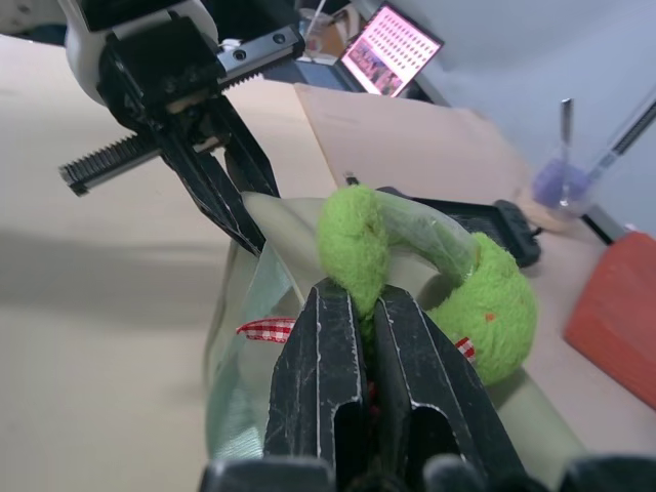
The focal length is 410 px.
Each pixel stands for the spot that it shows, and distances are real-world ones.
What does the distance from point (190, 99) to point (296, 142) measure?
0.379 meters

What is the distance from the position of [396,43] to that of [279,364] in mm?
1123

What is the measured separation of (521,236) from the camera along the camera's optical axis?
48.8 centimetres

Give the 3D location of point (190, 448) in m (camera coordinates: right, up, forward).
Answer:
(-0.084, -0.126, 0.251)

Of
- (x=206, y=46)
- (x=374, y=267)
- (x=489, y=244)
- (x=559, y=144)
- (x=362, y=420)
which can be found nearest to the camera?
(x=362, y=420)

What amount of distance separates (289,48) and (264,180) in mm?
59

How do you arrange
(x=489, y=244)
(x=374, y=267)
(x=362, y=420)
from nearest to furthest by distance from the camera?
(x=362, y=420), (x=374, y=267), (x=489, y=244)

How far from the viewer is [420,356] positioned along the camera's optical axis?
0.219 ft

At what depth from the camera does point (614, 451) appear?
350 mm

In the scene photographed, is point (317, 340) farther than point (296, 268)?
No

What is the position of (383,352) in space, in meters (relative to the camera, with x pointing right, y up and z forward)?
(0.010, -0.019, 0.072)

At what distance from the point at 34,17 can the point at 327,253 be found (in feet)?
0.658

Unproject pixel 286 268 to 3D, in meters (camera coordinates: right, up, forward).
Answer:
(-0.011, -0.006, 0.117)

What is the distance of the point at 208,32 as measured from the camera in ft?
0.570

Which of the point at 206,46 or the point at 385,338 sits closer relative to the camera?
the point at 385,338

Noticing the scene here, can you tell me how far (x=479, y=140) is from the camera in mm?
740

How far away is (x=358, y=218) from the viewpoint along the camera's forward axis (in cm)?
9.2

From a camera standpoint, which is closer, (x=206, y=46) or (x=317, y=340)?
(x=317, y=340)

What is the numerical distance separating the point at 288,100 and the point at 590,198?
1.500ft

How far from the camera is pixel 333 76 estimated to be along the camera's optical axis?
1079mm

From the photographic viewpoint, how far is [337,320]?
73 millimetres

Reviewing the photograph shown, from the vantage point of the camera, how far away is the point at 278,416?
0.198 ft

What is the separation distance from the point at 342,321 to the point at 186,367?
24.6 cm
